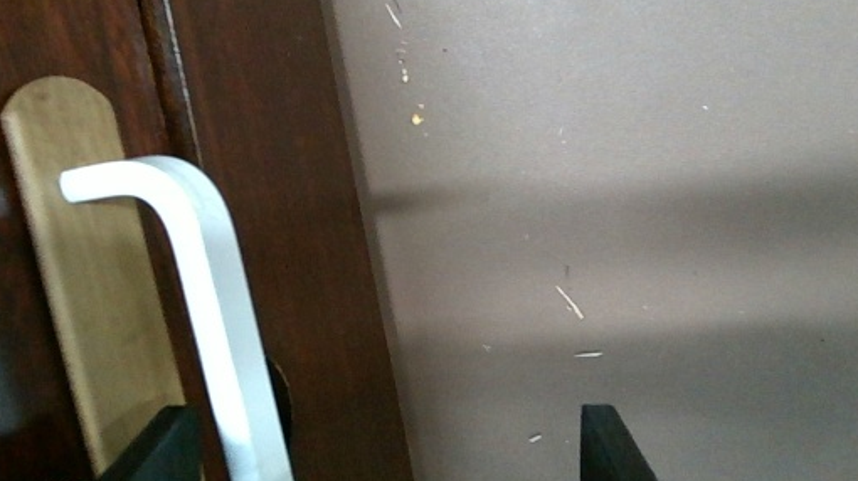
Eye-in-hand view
> Lining up with the white bar handle — what's the left/right and up/down move for the gripper? I need it in cm.
4.2 cm to the left, 6.1 cm up
